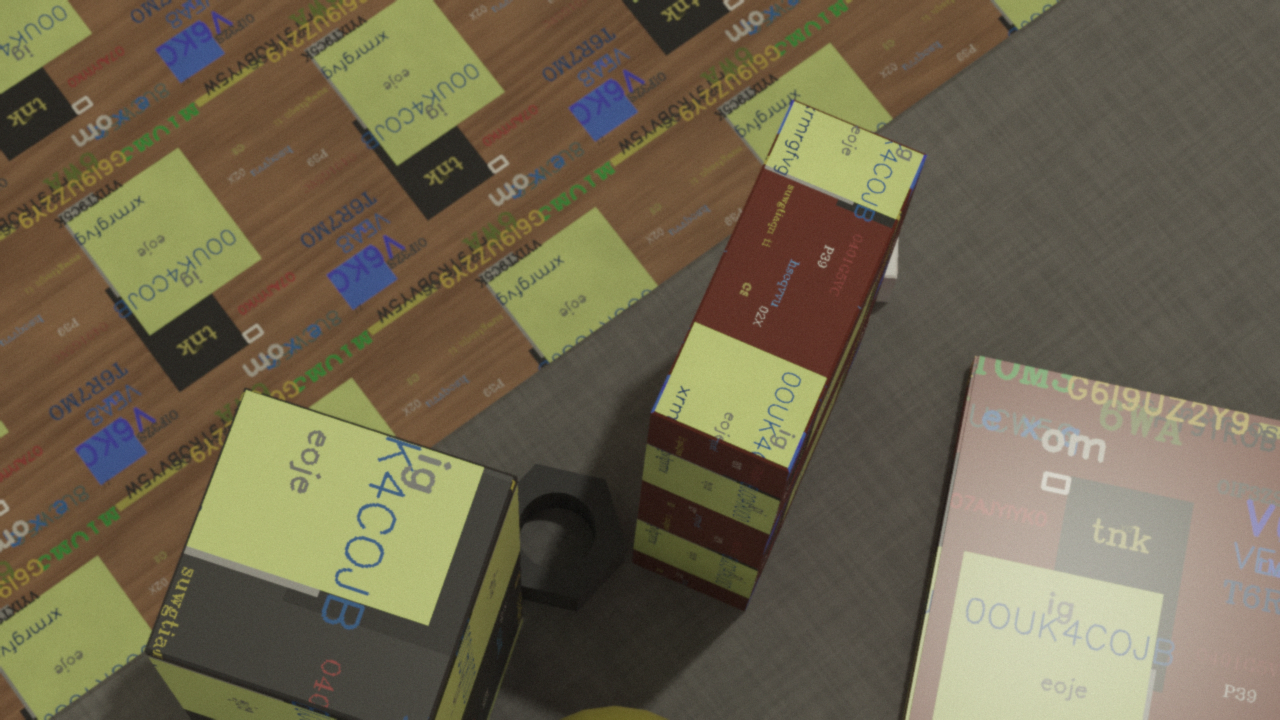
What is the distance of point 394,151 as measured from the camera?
1708mm

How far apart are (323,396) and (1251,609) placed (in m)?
0.839

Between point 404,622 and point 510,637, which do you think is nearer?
point 404,622

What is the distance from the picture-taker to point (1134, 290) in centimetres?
95.5

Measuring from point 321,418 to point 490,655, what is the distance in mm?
122

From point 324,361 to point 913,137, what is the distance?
2.481 feet

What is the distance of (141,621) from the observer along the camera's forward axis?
5.332ft

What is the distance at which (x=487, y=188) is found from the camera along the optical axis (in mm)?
1703

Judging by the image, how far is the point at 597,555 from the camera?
2.965 feet

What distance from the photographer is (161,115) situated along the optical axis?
1.710 meters

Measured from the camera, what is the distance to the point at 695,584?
0.914 metres

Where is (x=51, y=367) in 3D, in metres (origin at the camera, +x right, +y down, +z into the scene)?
(-0.332, 0.004, 1.665)

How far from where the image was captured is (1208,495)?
0.924m

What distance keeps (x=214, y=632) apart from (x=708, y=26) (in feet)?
3.454

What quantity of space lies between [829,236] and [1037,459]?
0.603 ft

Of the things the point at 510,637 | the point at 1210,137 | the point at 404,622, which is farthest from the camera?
the point at 1210,137

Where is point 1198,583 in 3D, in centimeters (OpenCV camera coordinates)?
(17.4, 6.9, 91.6)

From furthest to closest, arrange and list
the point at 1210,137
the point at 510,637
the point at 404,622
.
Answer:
the point at 1210,137, the point at 510,637, the point at 404,622

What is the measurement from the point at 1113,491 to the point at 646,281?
785 millimetres

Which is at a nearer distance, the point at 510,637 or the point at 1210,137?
the point at 510,637

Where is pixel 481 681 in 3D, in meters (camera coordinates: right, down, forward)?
(-0.045, 0.091, 0.835)

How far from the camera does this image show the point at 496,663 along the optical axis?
0.868 metres
